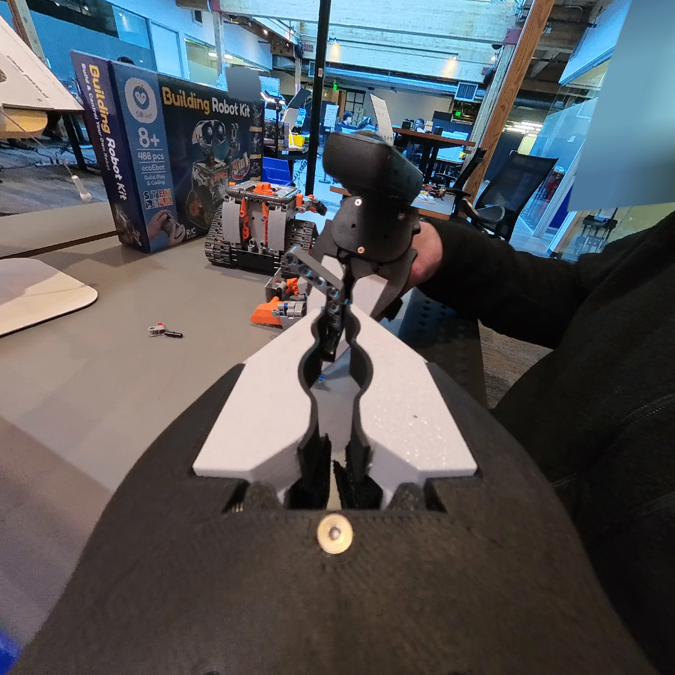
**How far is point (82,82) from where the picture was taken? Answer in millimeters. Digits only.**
332

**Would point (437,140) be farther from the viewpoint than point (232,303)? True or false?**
True

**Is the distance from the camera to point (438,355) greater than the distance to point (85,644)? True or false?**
True

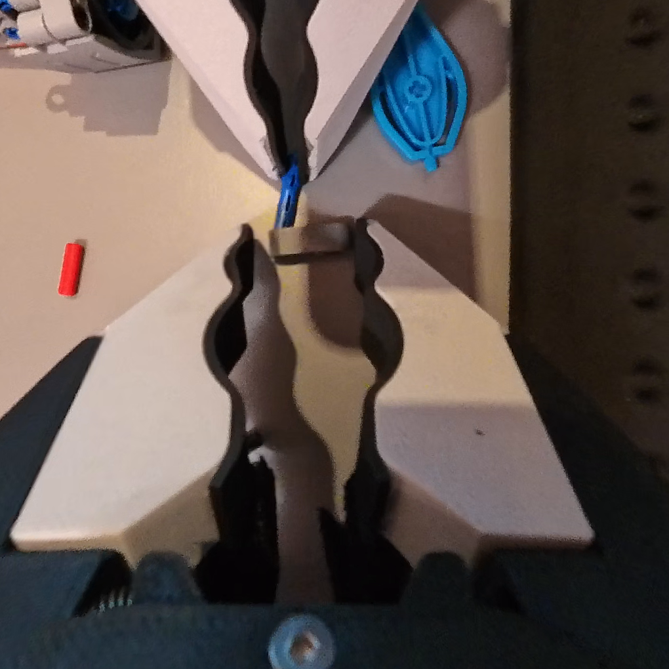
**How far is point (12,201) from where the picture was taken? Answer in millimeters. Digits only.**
157

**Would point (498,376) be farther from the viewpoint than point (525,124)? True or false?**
False

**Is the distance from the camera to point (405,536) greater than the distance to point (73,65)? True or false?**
False

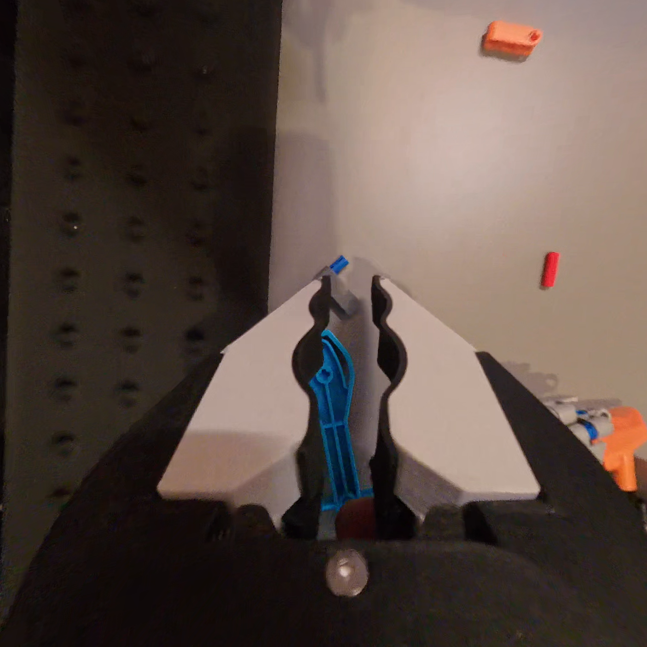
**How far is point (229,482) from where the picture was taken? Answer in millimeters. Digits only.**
66

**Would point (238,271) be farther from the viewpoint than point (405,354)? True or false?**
True

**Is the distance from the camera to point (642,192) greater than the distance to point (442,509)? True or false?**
True

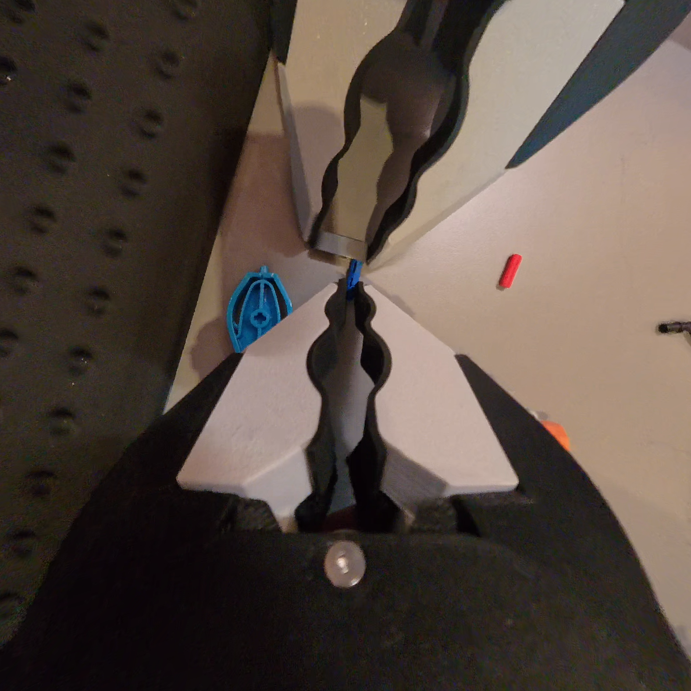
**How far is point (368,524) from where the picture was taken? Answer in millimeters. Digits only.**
160

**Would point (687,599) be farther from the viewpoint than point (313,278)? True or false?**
True

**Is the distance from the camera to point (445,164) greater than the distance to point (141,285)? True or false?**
False

